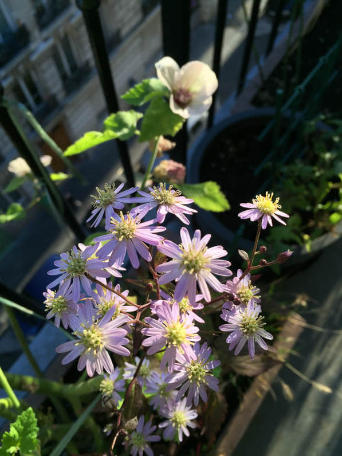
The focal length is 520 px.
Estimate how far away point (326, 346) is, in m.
0.382
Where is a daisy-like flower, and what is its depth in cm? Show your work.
Position in the image: (95, 340)
Edge pixels: (77, 368), (113, 309)
Size in pixels = √((113 - 77)² + (368 - 309)²) = 69 px
Real size ≈ 2.5 cm
Distance = focal length × real size / size in pixels = 520 × 2.5 / 69 = 18.8 cm
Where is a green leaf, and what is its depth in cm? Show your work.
Position in the image: (205, 195)
Edge pixels: (175, 185), (230, 205)
Size in pixels = √((230 - 175)² + (205 - 185)²) = 59 px
Real size ≈ 3.5 cm
Distance = focal length × real size / size in pixels = 520 × 3.5 / 59 = 30.8 cm
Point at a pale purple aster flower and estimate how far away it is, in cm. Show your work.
Position in the image: (193, 266)
Edge pixels: (157, 246), (224, 287)
Size in pixels = √((224 - 157)² + (287 - 246)²) = 79 px
Real size ≈ 2.8 cm
Distance = focal length × real size / size in pixels = 520 × 2.8 / 79 = 18.4 cm
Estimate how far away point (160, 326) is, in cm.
18.8
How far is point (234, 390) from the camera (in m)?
0.346
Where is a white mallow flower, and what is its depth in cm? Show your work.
Position in the image: (187, 86)
Edge pixels: (162, 58), (208, 108)
Size in pixels = √((208 - 162)² + (108 - 58)²) = 68 px
Real size ≈ 3.3 cm
Distance = focal length × real size / size in pixels = 520 × 3.3 / 68 = 25.2 cm
